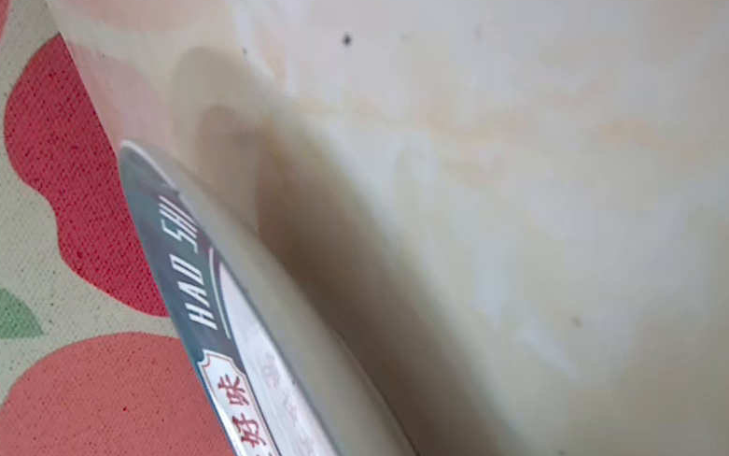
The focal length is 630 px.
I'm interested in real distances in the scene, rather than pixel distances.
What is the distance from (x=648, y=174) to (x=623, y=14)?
0.011 m

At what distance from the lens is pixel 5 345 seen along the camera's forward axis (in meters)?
0.426

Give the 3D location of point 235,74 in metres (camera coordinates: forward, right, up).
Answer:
(0.125, -0.022, 0.026)

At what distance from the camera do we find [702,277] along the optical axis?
0.043m

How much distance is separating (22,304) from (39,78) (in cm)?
12.7

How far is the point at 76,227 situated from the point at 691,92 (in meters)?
0.439

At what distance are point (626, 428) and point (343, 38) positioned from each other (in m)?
0.054

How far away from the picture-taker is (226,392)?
0.199 meters

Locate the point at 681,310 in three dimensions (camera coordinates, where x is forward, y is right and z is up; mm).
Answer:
(46, 26, -6)

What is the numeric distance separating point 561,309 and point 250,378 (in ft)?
0.431

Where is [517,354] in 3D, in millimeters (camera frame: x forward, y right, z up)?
(71, 19, -14)

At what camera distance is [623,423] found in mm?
58

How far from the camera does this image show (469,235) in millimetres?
71

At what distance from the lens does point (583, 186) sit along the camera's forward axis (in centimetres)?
5.1

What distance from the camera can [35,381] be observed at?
17.13 inches

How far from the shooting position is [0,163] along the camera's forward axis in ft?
1.357

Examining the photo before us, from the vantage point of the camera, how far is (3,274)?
421 millimetres

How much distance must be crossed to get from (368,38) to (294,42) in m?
0.022
